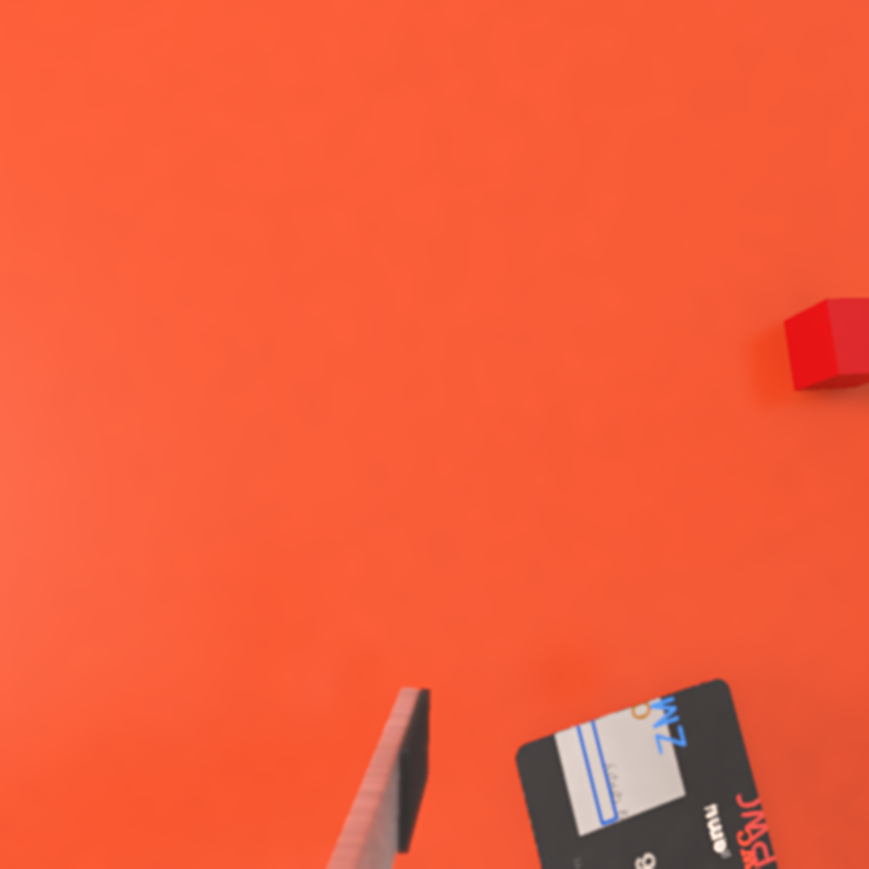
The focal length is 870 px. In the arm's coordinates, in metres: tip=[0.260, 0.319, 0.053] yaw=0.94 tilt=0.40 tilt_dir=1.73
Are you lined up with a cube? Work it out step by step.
Cube: at (842, 343)
Where the gripper would land: (542, 696)
Gap right in the picture: about 0.067 m
Gap up in the picture: about 0.083 m
Picture right, in the arm's axes = (cos(yaw), sin(yaw)) = (cos(0.94), sin(0.94)) = (0.590, 0.808)
Picture up, in the arm's axes = (-sin(yaw), cos(yaw)) = (-0.808, 0.590)
Move = gap right * picture right + gap up * picture up = 0.067 * (0.590, 0.808) + 0.083 * (-0.808, 0.590) = (-0.028, 0.103) m
Goal = tip + move = (0.260, 0.319) + (-0.028, 0.103) = (0.232, 0.422) m
Length of the move = sqrt((-0.028)^2 + 0.103^2) = 0.107 m
Lined up (within 0.02 m)? 0.107 >= 0.02, so no
